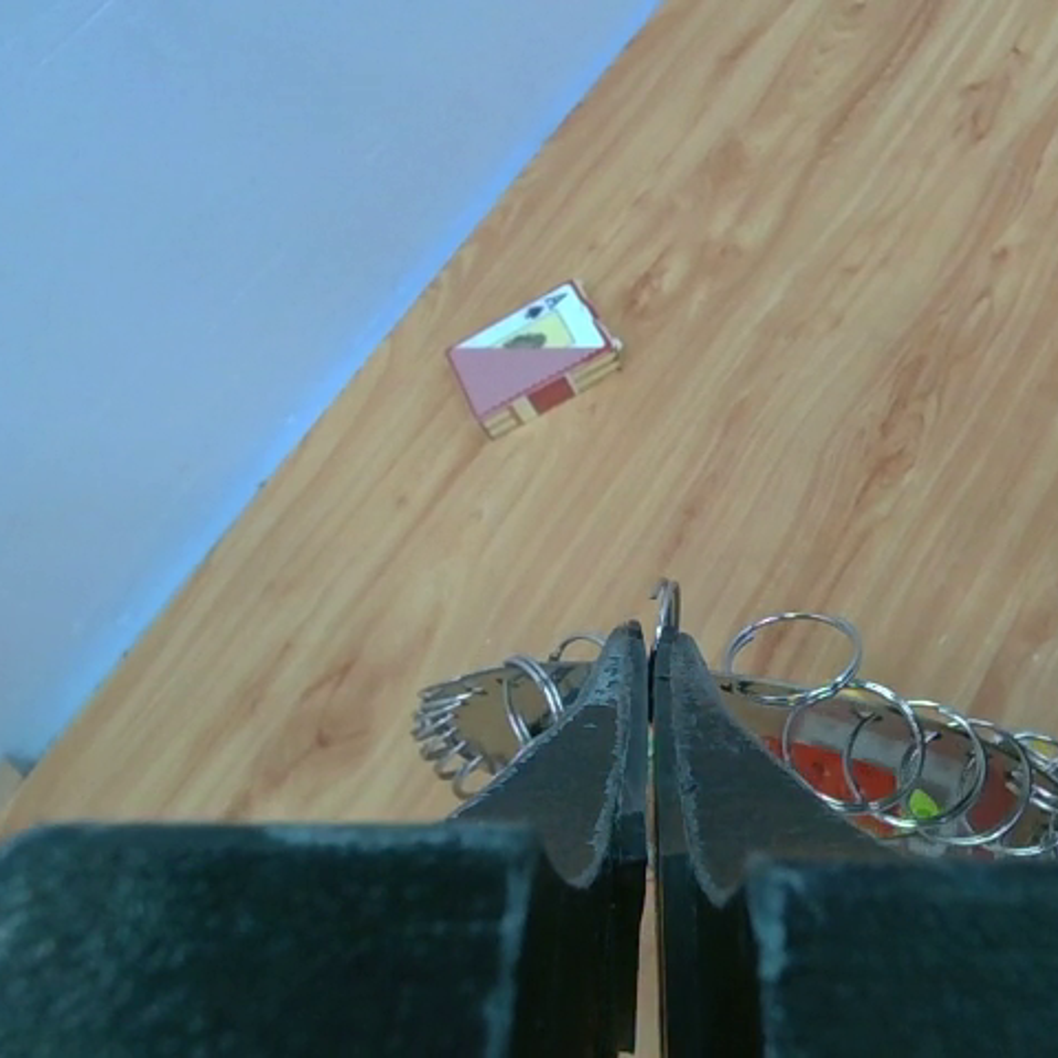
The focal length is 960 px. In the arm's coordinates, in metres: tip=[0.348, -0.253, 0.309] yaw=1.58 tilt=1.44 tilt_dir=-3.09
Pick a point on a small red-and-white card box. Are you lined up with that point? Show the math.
Small red-and-white card box: at (534, 358)
Where the gripper would land if lowered straight down: (865, 932)
Offset right in the image ≈ -0.154 m
Offset up in the image ≈ 0.315 m
Image right, in the arm's axes = (cos(yaw), sin(yaw)) = (cos(1.58), sin(1.58)) = (-0.009, 1.000)
Image up, in the arm's axes = (-sin(yaw), cos(yaw)) = (-1.000, -0.009)
Move = offset right × image right + offset up × image up = -0.154 × (-0.009, 1.000) + 0.315 × (-1.000, -0.009) = (-0.314, -0.157) m
Target = tip + move = (0.348, -0.253) + (-0.314, -0.157) = (0.034, -0.410) m
Distance to move = √((-0.314)² + (-0.157)²) = 0.351 m
Lined up (within 0.02 m)? 0.351 ≥ 0.02, so no
